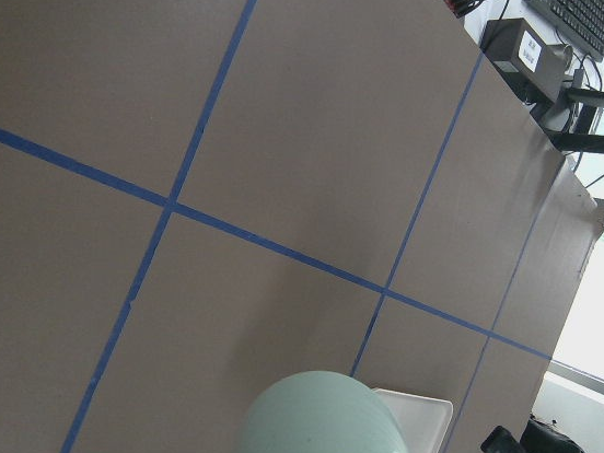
Question: Could you estimate how far the spot at (503, 349) is from the camera, in inches?
Answer: 43.5 in

Question: Find the depth of the spot at (306, 239). Use inches.
Answer: 24.8 in

Question: How long would a straight line from the spot at (503, 349) to the spot at (303, 392) be, in inches?
Answer: 41.2 in

Question: Give the 3D distance separating the spot at (496, 422) and the spot at (306, 239). Use inches.
Answer: 32.4 in

Question: What distance separates the spot at (427, 149) from the camera, in inches?
Answer: 29.7 in

Question: Depth of the spot at (303, 392) from the viewer, in inches?
Answer: 6.9 in

Question: Estimate the true distance between the spot at (368, 66) and the spot at (357, 253). Use inches.
Answer: 9.6 in

Question: From where this photo was taken, how far away is the spot at (496, 422), in inches?
Answer: 46.2 in

